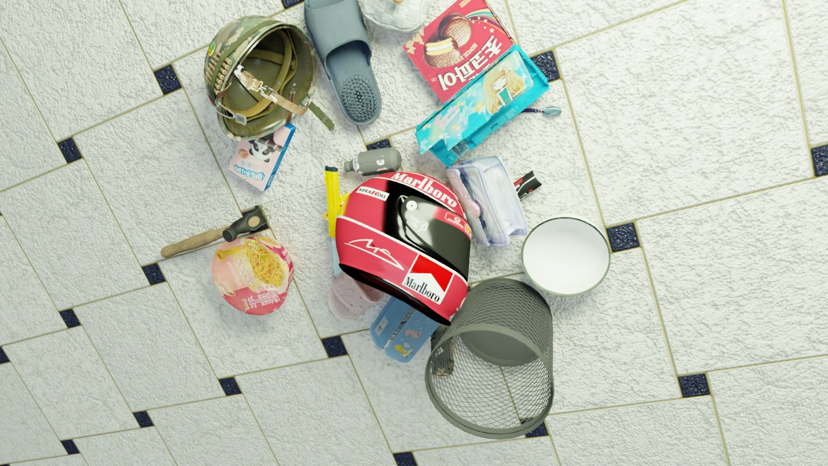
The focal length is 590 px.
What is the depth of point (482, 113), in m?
0.926
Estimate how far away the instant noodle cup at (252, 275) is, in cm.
127.4
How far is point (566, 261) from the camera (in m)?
1.033
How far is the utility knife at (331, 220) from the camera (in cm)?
116.3
